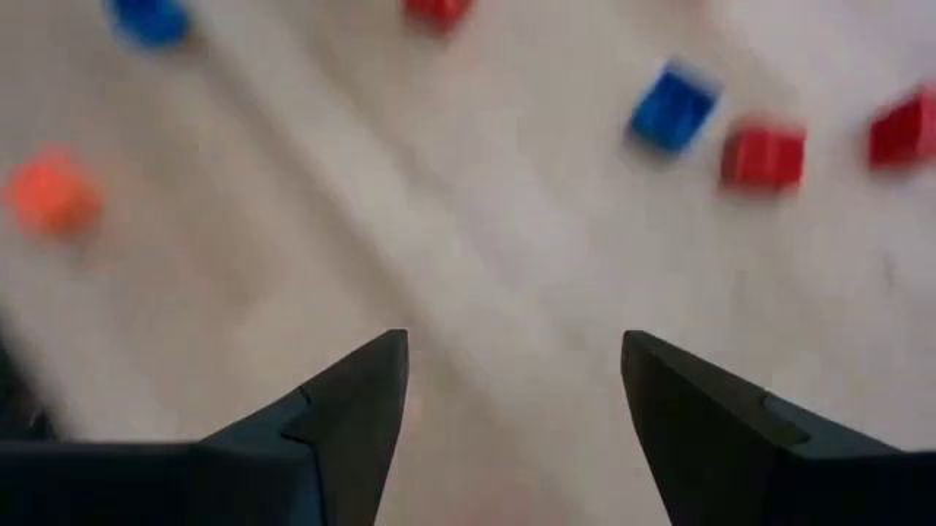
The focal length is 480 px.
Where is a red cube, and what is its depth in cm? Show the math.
Pixel: (765, 146)
Opposite edges: (760, 192), (767, 121)
Size in pixels = sqrt((767 - 760)^2 + (192 - 121)^2) = 71 px
Real size: about 3.5 cm
Distance from the camera = focal length * real size / size in pixels = 480 * 3.5 / 71 = 23.7 cm
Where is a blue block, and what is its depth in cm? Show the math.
Pixel: (677, 104)
Opposite edges: (648, 92), (701, 127)
Size in pixels = sqrt((701 - 648)^2 + (127 - 92)^2) = 64 px
Real size: about 3.1 cm
Distance from the camera = focal length * real size / size in pixels = 480 * 3.1 / 64 = 23.2 cm
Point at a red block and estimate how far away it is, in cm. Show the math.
Pixel: (901, 145)
Opposite edges: (902, 103), (902, 167)
Size in pixels = 167 - 103 = 64 px
Real size: about 3.2 cm
Distance from the camera = focal length * real size / size in pixels = 480 * 3.2 / 64 = 24.0 cm
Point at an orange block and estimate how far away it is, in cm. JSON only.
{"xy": [53, 196], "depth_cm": 24.4}
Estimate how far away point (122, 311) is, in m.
0.252
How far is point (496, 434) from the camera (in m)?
0.232
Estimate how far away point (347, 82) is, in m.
0.268
